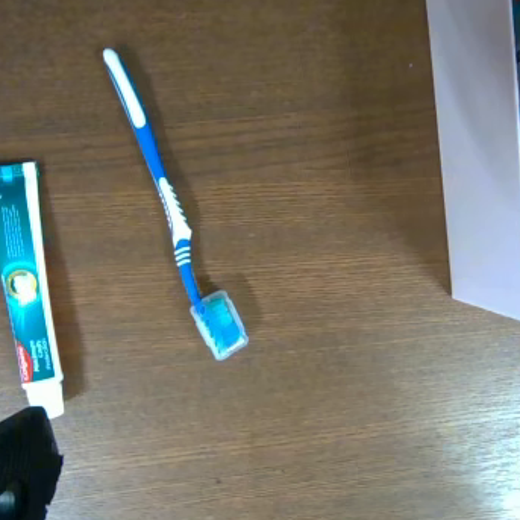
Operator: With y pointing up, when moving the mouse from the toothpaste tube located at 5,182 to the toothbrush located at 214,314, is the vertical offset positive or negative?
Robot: negative
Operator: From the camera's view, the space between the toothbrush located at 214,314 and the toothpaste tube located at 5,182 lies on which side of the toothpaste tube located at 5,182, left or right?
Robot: right
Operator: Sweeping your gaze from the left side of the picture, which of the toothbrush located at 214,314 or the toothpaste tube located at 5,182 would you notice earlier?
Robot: the toothpaste tube
